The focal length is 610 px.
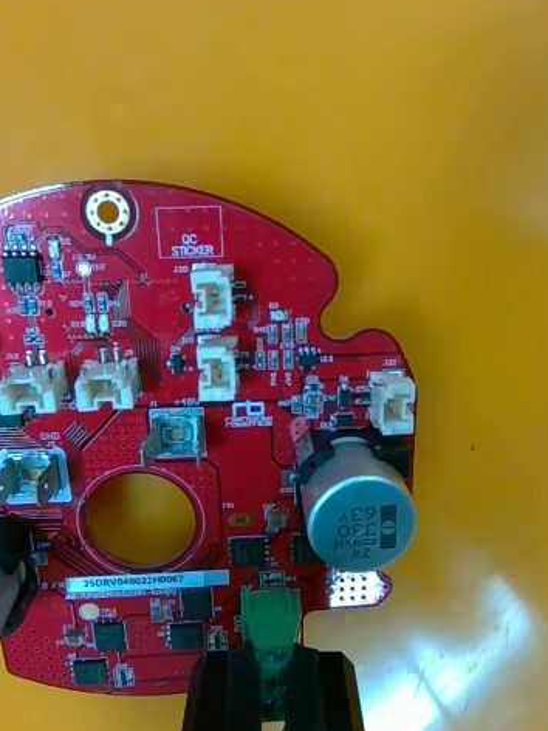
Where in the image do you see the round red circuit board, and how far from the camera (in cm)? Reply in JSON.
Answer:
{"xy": [202, 369], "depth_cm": 9.2}

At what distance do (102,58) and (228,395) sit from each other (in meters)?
0.057

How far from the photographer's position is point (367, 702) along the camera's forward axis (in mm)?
122

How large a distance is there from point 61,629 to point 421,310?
0.085 meters

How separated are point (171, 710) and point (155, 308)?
0.084 metres

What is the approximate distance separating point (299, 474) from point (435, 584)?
4.3cm

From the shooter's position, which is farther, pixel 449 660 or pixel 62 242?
pixel 449 660

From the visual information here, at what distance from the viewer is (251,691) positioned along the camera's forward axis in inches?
3.50

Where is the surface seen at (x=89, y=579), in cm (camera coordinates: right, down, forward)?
(-3.2, 3.7, 10.3)

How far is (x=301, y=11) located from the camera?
9.7 cm

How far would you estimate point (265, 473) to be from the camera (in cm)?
10.0

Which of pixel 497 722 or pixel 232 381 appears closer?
pixel 232 381

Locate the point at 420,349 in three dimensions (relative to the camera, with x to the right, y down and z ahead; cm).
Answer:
(2.6, -0.3, 10.8)

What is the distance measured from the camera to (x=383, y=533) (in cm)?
9.1

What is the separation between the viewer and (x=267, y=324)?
0.094m

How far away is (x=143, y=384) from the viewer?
9.5cm

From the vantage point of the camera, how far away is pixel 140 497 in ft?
0.338
